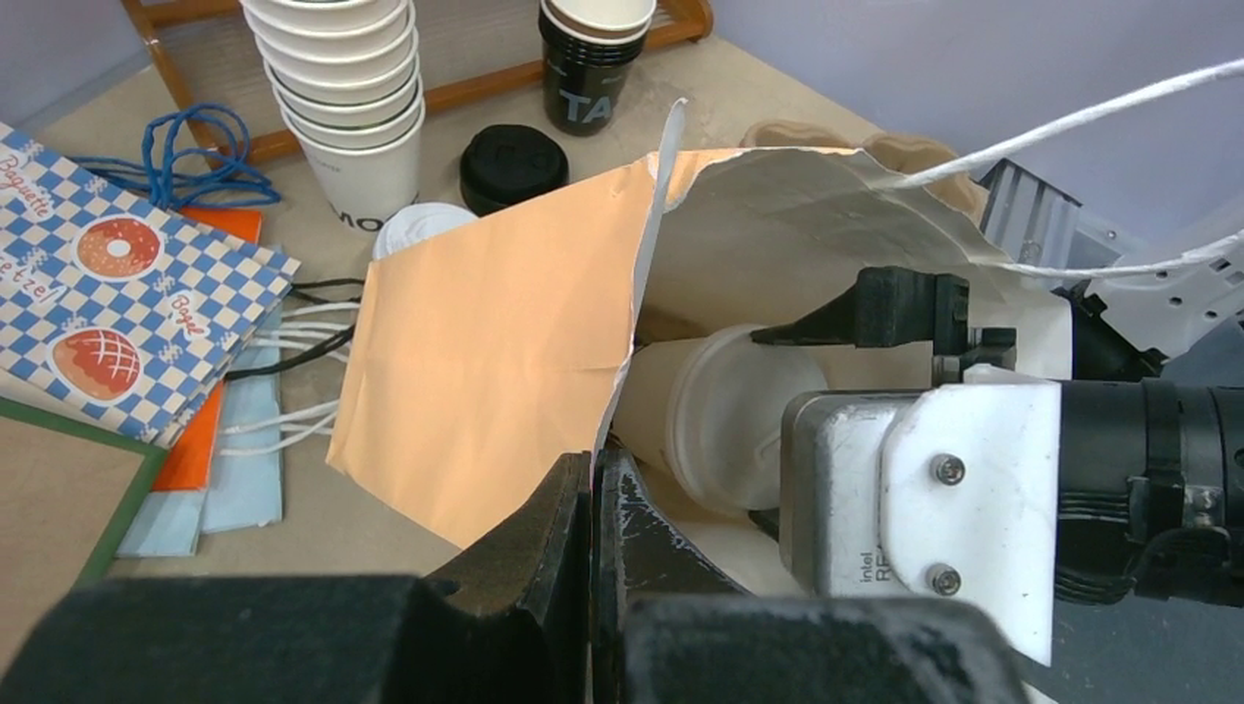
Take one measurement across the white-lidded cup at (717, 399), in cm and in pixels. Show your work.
Real size: about 7.4 cm
Edge pixels: (682, 486), (748, 326)
Size in pixels = sqrt((748 - 682)^2 + (486 - 326)^2) = 173 px
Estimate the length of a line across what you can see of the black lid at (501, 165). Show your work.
Real size: about 8.5 cm
Edge pixels: (461, 180), (558, 145)
Size in pixels = sqrt((558 - 461)^2 + (180 - 145)^2) = 103 px
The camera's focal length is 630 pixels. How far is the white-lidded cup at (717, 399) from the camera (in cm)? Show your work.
Distance from the camera = focal length * real size / size in pixels = 630 * 7.4 / 173 = 26.9 cm
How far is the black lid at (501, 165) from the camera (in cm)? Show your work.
Distance from the camera = focal length * real size / size in pixels = 630 * 8.5 / 103 = 52.0 cm
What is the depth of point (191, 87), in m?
0.492
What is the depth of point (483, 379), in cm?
19.3
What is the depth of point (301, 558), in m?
0.384
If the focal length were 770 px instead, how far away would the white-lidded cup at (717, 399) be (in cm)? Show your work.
Distance from the camera = focal length * real size / size in pixels = 770 * 7.4 / 173 = 32.9 cm
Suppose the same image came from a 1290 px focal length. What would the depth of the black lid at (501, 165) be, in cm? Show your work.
Distance from the camera = focal length * real size / size in pixels = 1290 * 8.5 / 103 = 106.5 cm
